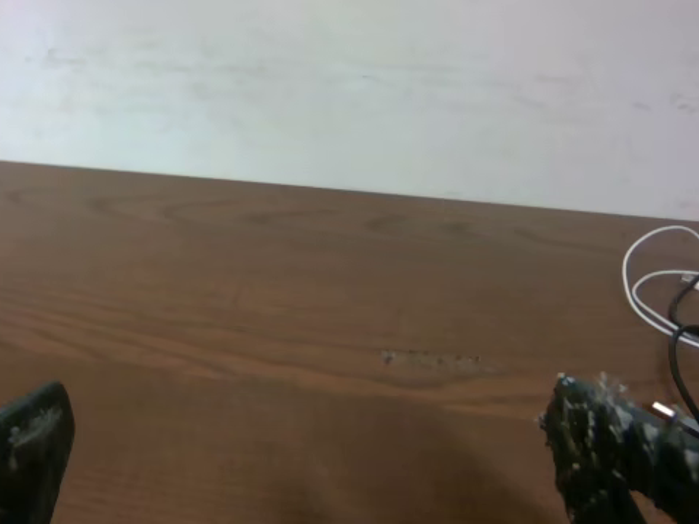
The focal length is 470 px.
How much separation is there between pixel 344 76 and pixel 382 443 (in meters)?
0.418

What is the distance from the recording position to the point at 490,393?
13.37 inches

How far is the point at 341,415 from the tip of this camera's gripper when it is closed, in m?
0.225

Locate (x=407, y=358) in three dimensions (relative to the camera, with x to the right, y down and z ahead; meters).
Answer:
(0.042, 0.073, 0.362)

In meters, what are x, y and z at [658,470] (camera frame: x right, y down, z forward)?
(0.043, 0.029, 0.071)

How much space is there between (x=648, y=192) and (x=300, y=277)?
44.8 centimetres

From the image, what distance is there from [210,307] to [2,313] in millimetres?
170

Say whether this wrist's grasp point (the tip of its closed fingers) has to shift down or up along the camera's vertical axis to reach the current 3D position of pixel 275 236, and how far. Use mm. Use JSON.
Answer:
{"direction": "up", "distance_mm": 62}

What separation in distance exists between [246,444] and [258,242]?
0.249 m

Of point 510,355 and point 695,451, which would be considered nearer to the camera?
point 695,451

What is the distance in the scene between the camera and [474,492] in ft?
0.899

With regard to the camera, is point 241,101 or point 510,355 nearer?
point 510,355

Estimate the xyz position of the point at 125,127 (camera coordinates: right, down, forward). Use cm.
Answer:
(-29.5, -17.8, 59.6)

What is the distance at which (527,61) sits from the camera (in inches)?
21.13

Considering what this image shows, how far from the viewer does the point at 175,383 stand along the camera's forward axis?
12.48 inches

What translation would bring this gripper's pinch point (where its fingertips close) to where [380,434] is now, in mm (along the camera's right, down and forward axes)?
(29, 74, 206)

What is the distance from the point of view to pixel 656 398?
0.352m

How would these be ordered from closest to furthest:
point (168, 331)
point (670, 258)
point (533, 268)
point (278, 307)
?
point (168, 331), point (278, 307), point (533, 268), point (670, 258)

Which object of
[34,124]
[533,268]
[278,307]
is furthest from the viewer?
[34,124]

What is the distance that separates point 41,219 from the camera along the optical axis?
0.496 metres

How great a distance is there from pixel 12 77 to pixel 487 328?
646mm

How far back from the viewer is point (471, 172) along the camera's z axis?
60.6cm

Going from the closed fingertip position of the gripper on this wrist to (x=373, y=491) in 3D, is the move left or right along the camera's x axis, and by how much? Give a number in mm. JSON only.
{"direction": "right", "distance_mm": 23}

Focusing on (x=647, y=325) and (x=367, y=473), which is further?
(x=647, y=325)

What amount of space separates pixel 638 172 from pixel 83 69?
27.13 inches

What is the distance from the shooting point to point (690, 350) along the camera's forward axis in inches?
15.83

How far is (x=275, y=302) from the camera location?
16.03 inches
